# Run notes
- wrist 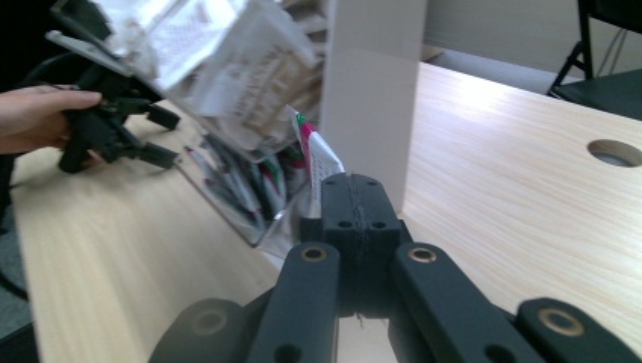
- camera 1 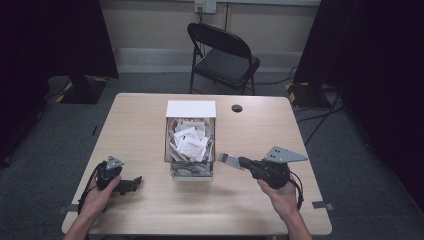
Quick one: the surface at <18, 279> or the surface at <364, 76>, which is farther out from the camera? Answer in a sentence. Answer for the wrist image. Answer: The surface at <18, 279> is further away.
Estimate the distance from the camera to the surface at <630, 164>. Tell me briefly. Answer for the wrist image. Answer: Approximately 35.5 cm.
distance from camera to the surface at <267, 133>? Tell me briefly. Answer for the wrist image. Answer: Looks like 17.1 cm.
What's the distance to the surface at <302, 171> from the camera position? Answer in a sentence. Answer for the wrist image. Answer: Its depth is about 20.8 cm.
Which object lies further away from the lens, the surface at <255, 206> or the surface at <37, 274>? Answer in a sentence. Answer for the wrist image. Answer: The surface at <37, 274>, it's more distant.
